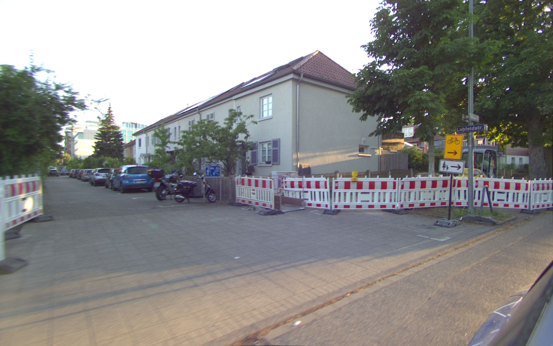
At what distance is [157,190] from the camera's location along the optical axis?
38.7 feet

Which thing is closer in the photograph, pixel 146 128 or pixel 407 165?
pixel 407 165

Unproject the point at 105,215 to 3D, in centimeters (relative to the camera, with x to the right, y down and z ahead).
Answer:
(-479, 127, 818)

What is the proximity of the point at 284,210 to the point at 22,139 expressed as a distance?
6.86 meters

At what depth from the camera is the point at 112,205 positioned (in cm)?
1057

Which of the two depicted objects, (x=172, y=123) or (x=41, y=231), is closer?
(x=41, y=231)

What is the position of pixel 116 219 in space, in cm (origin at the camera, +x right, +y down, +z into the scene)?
(-415, 127, 759)

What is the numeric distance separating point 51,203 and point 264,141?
34.2ft

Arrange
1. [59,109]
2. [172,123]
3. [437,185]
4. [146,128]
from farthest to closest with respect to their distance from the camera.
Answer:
[146,128]
[172,123]
[437,185]
[59,109]

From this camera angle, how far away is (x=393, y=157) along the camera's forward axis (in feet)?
63.0

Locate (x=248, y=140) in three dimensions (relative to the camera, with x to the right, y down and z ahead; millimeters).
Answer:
(-1537, -1749, 17952)

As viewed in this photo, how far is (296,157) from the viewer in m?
14.9

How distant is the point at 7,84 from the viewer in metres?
6.40

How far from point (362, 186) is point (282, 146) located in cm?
685

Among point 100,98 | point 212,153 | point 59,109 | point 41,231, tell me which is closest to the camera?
point 41,231

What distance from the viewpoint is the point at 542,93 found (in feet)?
47.5

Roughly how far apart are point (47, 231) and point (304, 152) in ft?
37.6

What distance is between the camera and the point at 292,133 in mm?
14812

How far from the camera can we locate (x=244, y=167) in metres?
17.6

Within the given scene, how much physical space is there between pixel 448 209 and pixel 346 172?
575cm

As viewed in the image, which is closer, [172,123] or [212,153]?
[212,153]

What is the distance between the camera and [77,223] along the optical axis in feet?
23.3

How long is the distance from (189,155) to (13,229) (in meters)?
9.76
